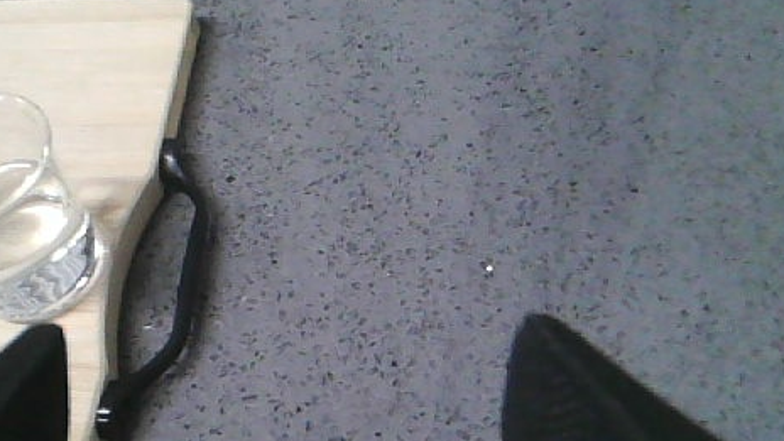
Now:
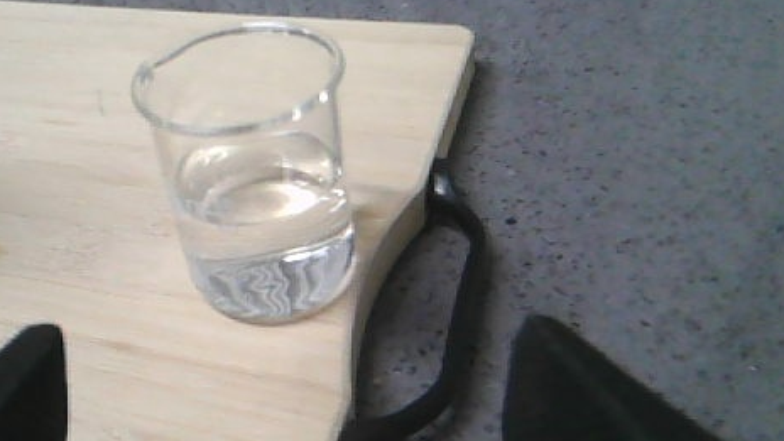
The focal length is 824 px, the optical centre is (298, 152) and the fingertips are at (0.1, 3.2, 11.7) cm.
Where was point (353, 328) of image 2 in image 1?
[106, 309]
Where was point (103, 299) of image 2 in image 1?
out of view
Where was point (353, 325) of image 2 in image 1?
[106, 307]
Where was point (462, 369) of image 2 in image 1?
[193, 315]
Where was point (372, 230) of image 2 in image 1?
[115, 222]
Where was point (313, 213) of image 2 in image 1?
[56, 243]
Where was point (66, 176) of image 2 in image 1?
out of view
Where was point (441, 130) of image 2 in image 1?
[168, 112]
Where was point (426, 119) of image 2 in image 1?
[154, 103]
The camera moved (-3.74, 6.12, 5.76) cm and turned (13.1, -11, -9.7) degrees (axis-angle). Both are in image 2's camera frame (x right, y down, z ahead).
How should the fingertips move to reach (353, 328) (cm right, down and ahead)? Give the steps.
Match in image 1: (106, 309)
Lens distortion: small
Without the rotation = (106, 309) rotated by (-13.1, 11, 9.7) degrees = (219, 485)
Parallax in y = 485 − 328 = 157 px
Pixels from centre = 485 − 152 = 333 px
Depth = (focal length × move down − pixels from centre × move ahead) / parallax = (824 × 6.12 − 333 × 5.76) / 157 = (5042.88 − 1918.08) / 157 = 3124.8 / 157 = 19.9 cm
Right of the camera = (x − centre x) × depth / focal length = (353 − 298) × 19.9 / 824 = 1.3 cm
Down from the camera = (y − centre y) × depth / focal length = (328 − 152) × 19.9 / 824 = 4.3 cm
From the fingertips = (right, down, depth) − fingertips = (1.3, 4.3, 19.9) − (0.1, 3.2, 11.7) = (1.2, 1.1, 8.2) cm
Would the fingertips close on that exact spot? no
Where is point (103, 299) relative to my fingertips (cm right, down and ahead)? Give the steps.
Match in image 1: out of view, so can't triangulate
Depth by eye ≈ 21.3 cm
Right of the camera = (x − centre x) × depth / focal length = (103 − 298) × 21.3 / 824 = -5.0 cm
Down from the camera = (y − centre y) × depth / focal length = (299 − 152) × 21.3 / 824 = 3.8 cm
From the fingertips = (right, down, depth) − fingertips = (-5.0, 3.8, 21.3) − (0.1, 3.2, 11.7) = (-5.1, 0.6, 9.6) cm
Would the fingertips close on that exact spot? no
